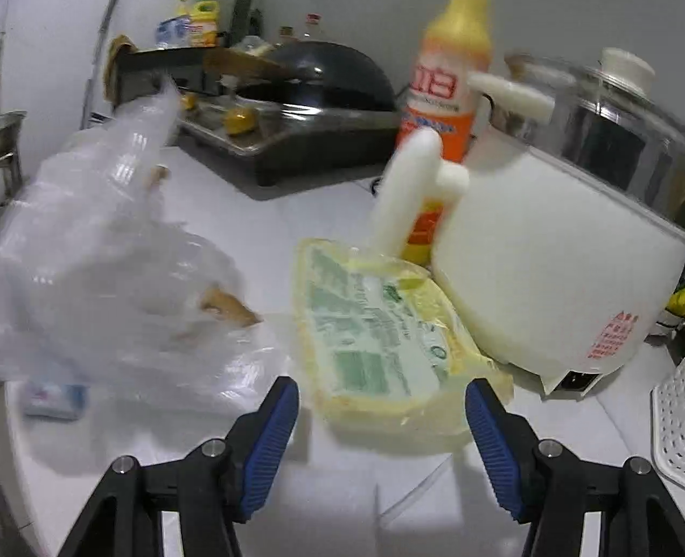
Operator: Is the camera more than 1 m away from the point at (376, 13)? Return a boolean.
Robot: false
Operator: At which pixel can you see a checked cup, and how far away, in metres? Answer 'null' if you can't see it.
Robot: null
Operator: How much distance lies between the point at (389, 139) and the point at (467, 218), point to point?
Robot: 0.316 m
Operator: At which pixel can you see the orange detergent bottle, and how far away, in metres? Answer 'null' if you can't see it.
Robot: (442, 96), 0.194 m
